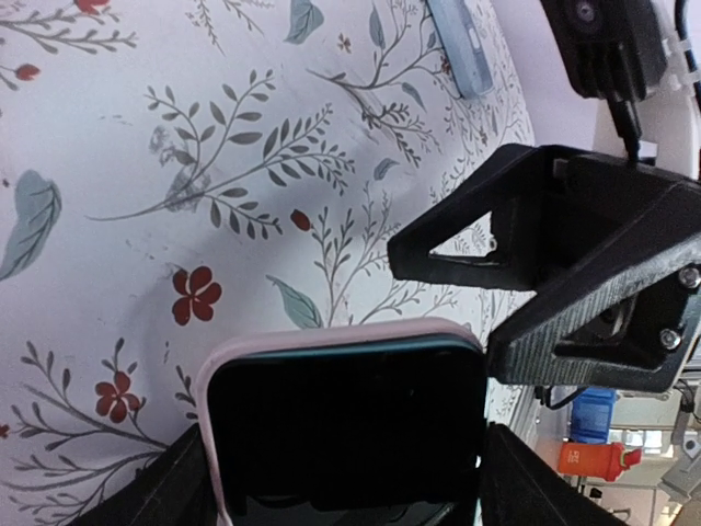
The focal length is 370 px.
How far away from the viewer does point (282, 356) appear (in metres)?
0.081

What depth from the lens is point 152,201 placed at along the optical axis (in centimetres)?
9.0

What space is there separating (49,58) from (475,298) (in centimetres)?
26.3

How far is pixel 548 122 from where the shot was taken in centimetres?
49.2

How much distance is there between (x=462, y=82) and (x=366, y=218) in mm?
179

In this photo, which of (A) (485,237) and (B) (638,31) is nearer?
(B) (638,31)

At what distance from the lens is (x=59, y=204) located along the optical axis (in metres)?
0.070

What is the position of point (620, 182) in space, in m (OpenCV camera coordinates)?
(0.096, -0.026, 0.105)

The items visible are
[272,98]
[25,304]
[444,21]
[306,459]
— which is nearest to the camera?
[25,304]

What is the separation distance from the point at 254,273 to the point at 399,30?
7.02 inches

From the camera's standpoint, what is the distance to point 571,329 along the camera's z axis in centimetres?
7.8

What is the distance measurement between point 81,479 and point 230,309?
66mm

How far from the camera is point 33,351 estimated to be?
6.3 cm

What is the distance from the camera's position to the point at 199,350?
0.321 ft

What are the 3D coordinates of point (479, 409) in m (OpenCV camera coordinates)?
(0.034, 0.040, 0.088)

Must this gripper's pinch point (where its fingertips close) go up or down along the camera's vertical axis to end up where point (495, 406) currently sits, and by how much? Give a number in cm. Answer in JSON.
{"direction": "down", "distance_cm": 7.5}

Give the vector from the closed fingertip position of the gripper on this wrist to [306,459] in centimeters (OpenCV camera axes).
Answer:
(-1.1, -0.2, -1.0)

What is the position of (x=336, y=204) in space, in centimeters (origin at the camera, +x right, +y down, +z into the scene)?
(-0.4, -2.1, 14.6)

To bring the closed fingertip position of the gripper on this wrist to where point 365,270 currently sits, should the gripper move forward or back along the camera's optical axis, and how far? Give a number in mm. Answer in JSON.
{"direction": "forward", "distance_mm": 64}

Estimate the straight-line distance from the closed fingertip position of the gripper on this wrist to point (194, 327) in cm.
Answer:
5.4

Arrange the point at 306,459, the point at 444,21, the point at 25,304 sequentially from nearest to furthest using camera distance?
the point at 25,304 < the point at 306,459 < the point at 444,21

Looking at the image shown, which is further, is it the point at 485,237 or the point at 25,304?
the point at 485,237

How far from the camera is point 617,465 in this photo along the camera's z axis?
1.844ft

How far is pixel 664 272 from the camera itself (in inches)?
2.84

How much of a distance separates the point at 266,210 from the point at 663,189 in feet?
0.430

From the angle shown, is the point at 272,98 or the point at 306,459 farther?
the point at 272,98

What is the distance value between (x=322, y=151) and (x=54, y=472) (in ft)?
0.453
